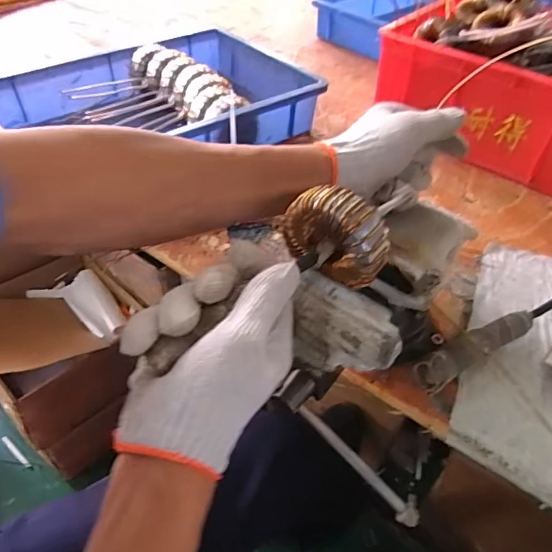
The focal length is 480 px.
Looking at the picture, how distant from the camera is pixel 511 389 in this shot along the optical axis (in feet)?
1.45

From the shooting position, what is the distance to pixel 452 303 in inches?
20.01

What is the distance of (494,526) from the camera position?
0.84m

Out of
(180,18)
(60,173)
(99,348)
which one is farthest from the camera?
(180,18)

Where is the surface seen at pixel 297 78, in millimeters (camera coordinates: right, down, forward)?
(33, -308, 747)

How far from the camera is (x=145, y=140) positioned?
1.072 feet

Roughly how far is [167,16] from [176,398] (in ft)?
3.58

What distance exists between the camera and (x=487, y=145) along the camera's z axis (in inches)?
26.47

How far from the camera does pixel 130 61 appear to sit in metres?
0.76

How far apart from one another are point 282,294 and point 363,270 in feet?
0.22

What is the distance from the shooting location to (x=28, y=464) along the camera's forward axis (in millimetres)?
1116

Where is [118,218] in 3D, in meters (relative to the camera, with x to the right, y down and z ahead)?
(-0.106, -0.038, 0.322)

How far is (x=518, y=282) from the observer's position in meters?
0.53

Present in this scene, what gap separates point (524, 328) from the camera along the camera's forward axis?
458mm

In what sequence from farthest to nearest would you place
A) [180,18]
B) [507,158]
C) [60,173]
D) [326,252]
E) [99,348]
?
1. [180,18]
2. [99,348]
3. [507,158]
4. [326,252]
5. [60,173]

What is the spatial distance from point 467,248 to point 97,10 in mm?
1061

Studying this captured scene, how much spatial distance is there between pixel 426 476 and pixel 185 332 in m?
1.04

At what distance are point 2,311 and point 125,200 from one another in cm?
90.5

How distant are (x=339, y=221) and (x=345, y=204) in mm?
12

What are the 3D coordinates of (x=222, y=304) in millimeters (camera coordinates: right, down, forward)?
(-35, 19, 311)

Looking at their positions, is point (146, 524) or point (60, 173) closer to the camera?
point (146, 524)

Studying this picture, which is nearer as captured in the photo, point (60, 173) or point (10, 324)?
point (60, 173)

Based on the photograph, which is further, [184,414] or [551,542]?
[551,542]
